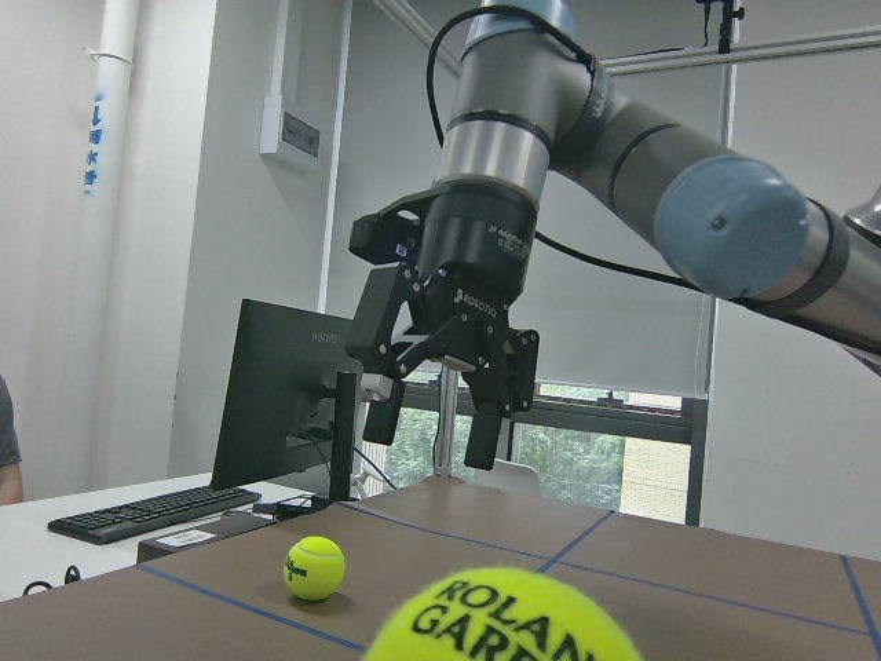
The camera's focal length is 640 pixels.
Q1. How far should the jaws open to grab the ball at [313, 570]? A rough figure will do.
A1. 3 in

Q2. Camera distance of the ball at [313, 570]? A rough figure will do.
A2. 28 in

